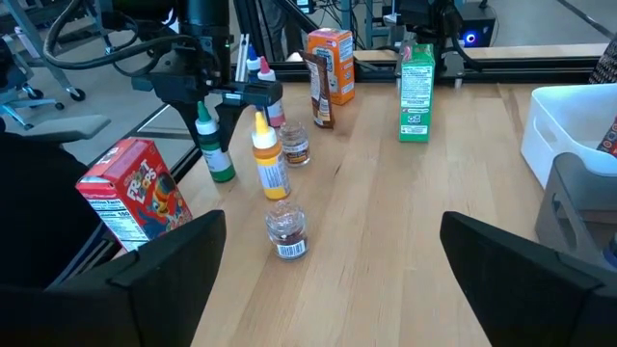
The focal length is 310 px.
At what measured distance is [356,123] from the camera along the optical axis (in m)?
0.53

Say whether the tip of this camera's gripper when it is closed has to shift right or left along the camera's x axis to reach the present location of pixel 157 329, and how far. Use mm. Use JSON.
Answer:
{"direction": "left", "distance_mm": 43}

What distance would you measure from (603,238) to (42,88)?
15.223 ft

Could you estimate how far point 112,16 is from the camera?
29.9cm

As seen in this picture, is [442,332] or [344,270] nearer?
[442,332]

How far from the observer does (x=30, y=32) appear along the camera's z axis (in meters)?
2.82

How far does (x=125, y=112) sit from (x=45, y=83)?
1662mm

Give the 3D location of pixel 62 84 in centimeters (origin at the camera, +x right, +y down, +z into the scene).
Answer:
(-246.8, -87.8, 312.5)

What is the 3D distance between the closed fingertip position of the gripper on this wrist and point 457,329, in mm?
220

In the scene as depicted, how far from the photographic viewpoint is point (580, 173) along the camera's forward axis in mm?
291

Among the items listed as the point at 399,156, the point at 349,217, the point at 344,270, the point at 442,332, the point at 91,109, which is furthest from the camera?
the point at 91,109

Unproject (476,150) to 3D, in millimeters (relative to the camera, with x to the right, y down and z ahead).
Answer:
(236, -29, 433)

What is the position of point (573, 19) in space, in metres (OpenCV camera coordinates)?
(2.576, -1.466, 3.002)

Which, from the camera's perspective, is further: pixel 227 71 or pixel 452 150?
pixel 452 150

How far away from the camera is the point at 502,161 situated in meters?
0.41

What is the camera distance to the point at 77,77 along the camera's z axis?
370.2 centimetres

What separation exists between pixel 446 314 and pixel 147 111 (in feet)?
9.71

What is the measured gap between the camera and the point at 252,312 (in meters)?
0.29

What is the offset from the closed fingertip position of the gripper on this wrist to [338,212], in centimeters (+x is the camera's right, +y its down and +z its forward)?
(2.8, 3.1, 26.9)

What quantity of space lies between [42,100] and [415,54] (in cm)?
381.3

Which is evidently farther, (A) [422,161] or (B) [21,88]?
(B) [21,88]

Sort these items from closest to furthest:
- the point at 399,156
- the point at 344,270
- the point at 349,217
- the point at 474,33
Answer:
1. the point at 344,270
2. the point at 349,217
3. the point at 399,156
4. the point at 474,33

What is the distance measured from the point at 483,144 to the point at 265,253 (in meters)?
0.34

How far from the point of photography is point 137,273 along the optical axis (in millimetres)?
63

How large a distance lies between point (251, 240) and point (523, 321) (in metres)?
0.31

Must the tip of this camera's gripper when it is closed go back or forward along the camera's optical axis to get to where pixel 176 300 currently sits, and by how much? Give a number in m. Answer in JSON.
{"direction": "back", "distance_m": 0.034}

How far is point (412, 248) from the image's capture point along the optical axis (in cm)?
32.5
